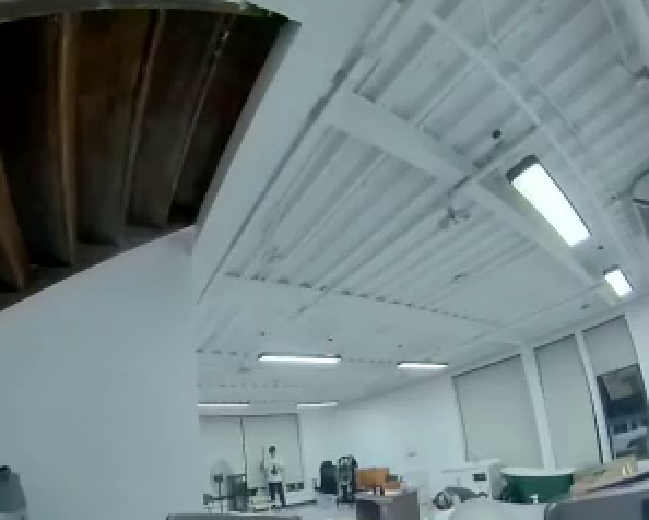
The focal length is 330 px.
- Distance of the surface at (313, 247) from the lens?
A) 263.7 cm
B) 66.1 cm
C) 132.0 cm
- A) 263.7 cm
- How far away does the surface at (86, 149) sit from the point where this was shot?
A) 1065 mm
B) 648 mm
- A) 1065 mm
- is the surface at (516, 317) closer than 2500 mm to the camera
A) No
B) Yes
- A) No
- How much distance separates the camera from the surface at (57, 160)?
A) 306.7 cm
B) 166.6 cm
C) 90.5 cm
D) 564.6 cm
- C) 90.5 cm
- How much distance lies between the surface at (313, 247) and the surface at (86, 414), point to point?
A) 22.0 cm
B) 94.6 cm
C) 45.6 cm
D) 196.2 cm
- D) 196.2 cm
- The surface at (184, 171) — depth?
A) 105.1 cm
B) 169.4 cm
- B) 169.4 cm
